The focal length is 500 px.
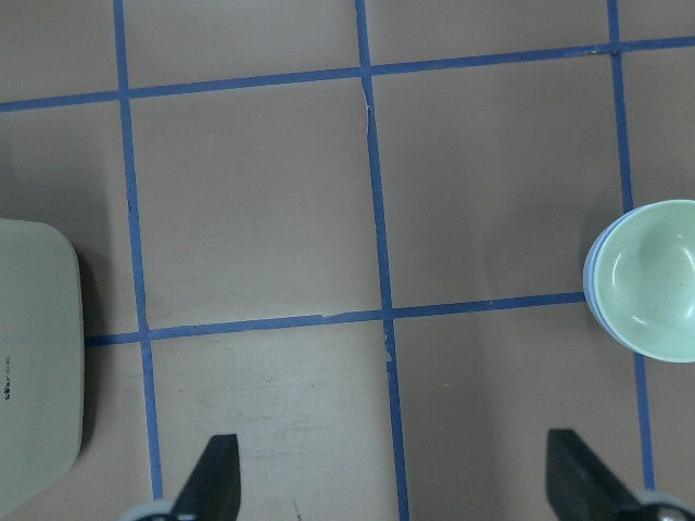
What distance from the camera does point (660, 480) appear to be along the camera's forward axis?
1.600 ft

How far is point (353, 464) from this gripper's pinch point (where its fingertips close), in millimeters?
361

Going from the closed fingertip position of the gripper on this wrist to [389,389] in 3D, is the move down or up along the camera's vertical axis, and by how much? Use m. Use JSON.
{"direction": "down", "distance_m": 0.066}

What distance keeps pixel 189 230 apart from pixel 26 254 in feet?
0.452

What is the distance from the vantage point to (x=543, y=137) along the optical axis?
48.9 cm

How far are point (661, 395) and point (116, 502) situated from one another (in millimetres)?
544

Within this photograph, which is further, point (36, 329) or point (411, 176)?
point (411, 176)

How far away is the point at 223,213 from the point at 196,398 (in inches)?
7.27

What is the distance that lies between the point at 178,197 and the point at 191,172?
0.028 meters

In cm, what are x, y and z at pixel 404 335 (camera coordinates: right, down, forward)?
(5.3, 7.2, 49.2)

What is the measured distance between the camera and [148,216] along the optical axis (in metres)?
0.496

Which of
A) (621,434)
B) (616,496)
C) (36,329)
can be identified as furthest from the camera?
(621,434)

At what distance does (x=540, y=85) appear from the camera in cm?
48.9

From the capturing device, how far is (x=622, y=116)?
488mm

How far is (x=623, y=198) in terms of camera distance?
1.609 feet

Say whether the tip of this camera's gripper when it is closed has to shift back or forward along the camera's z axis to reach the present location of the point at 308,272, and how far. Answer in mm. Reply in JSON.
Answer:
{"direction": "forward", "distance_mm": 333}

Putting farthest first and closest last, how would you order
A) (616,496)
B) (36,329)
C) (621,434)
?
(621,434) > (36,329) > (616,496)

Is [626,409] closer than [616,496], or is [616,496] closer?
[616,496]

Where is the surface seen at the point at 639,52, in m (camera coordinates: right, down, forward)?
(0.280, -0.204, 0.487)

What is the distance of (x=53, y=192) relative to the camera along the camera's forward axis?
0.497 meters

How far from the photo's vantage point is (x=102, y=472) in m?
0.496

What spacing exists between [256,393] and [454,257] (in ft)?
0.770

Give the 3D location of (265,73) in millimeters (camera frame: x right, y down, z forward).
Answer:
(-83, -186, 494)

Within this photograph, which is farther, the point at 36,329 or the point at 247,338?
the point at 247,338

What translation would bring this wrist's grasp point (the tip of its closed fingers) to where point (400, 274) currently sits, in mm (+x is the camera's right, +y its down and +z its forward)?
(36, -46, 331)

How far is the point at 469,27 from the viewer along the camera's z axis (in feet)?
1.608

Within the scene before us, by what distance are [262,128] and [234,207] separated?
0.082 meters
